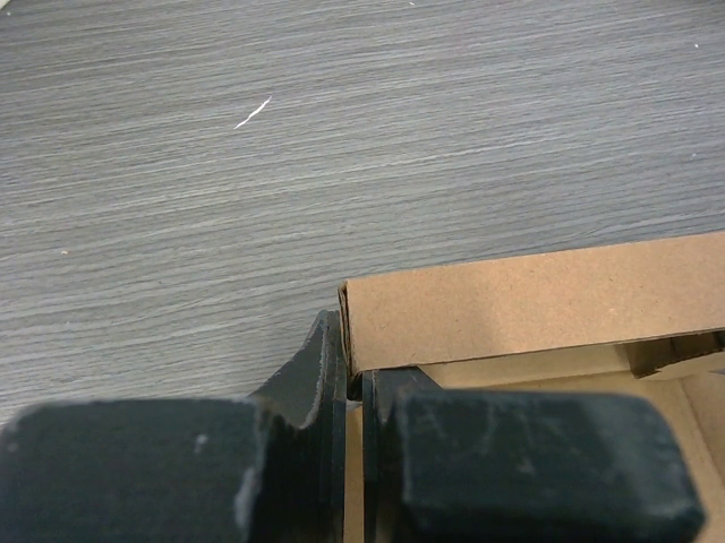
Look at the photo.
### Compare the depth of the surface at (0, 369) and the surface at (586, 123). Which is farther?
The surface at (586, 123)

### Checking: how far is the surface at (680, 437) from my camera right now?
6.4 in

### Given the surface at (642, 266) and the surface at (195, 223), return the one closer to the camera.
The surface at (642, 266)

